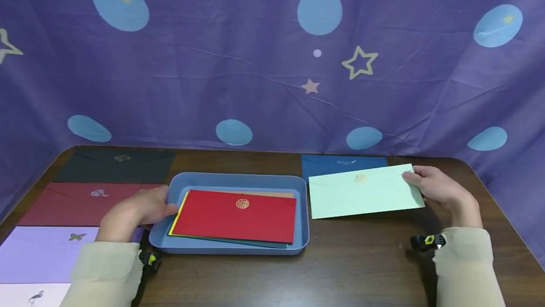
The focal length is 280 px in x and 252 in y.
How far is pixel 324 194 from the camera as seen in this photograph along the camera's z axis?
58.0 cm

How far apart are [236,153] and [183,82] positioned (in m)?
0.224

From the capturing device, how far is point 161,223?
0.506m

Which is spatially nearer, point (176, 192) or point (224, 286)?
point (224, 286)

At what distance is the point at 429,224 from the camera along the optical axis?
548 mm

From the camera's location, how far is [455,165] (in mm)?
723

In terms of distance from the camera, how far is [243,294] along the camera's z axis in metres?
0.440

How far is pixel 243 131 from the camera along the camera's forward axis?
0.672m

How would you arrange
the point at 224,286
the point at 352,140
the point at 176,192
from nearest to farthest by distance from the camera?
the point at 224,286, the point at 176,192, the point at 352,140

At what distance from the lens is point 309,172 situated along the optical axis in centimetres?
65.0

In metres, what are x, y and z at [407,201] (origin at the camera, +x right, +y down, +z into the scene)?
(0.266, 0.105, 0.525)

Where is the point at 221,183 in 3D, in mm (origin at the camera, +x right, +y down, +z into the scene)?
(-104, 69, 590)

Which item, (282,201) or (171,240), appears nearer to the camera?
(171,240)

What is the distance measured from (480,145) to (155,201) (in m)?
0.740

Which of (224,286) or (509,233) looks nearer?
(224,286)

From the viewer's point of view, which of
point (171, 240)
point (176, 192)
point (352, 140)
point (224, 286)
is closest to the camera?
point (224, 286)

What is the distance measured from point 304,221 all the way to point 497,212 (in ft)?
1.463

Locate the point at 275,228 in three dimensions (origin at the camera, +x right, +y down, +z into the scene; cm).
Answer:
(0.5, 15.8, 52.2)

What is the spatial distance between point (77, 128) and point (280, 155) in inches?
18.00

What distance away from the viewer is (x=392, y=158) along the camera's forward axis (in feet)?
2.518

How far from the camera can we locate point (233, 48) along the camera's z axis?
1.725 ft

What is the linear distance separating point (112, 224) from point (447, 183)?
1.752 feet

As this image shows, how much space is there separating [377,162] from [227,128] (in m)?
0.388
